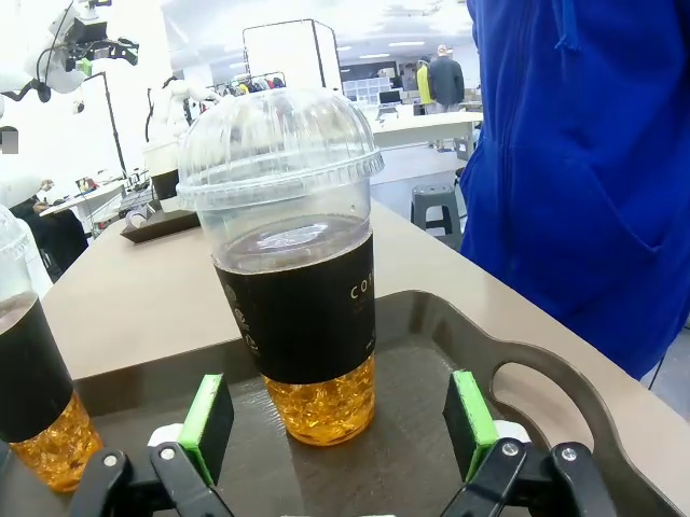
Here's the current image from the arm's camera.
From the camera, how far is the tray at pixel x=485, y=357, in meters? I'd say 0.234 meters.
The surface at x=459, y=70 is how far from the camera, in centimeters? The depth is 539.2 centimeters.
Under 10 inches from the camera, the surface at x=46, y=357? Yes
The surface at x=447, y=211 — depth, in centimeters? Estimated at 243.1 centimeters.
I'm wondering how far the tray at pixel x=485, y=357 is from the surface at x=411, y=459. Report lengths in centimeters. About 8.2 centimeters, straight-line.
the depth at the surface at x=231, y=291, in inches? Somewhere near 6.4 inches.
